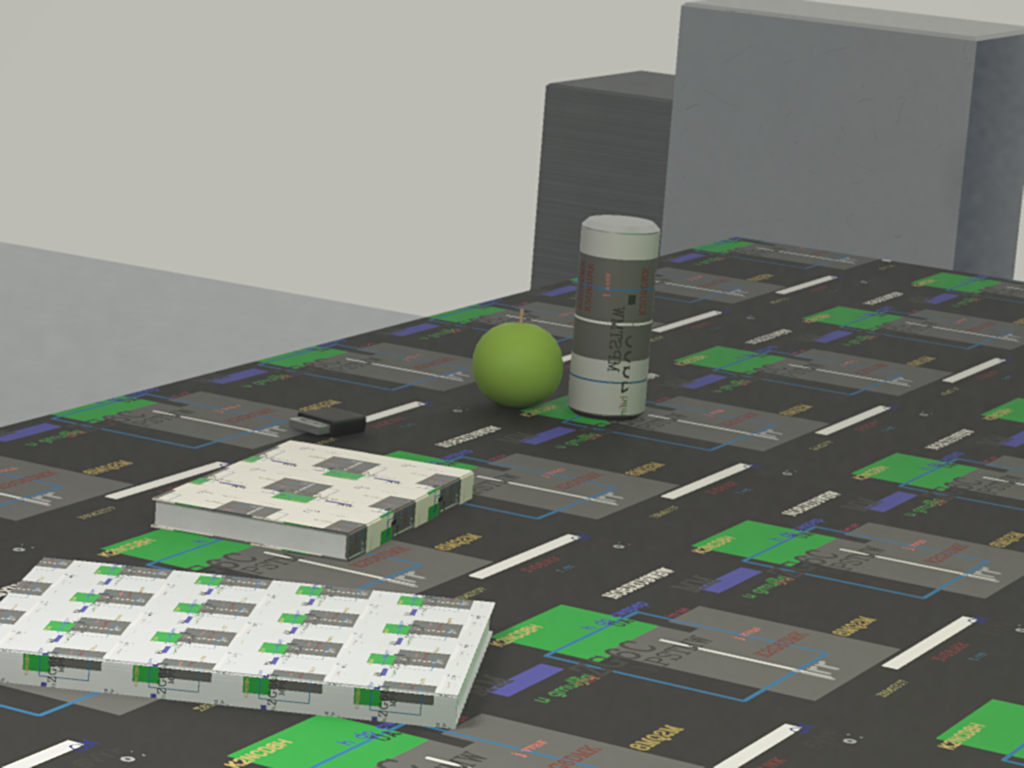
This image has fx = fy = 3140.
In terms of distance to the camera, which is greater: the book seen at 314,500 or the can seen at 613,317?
the can

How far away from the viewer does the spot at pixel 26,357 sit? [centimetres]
625 cm

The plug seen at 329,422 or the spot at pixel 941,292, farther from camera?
the spot at pixel 941,292

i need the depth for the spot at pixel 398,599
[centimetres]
161 cm

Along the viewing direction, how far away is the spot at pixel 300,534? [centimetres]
174 cm

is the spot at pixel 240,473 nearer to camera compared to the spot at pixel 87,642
no

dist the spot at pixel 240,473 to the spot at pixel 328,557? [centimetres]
13 cm

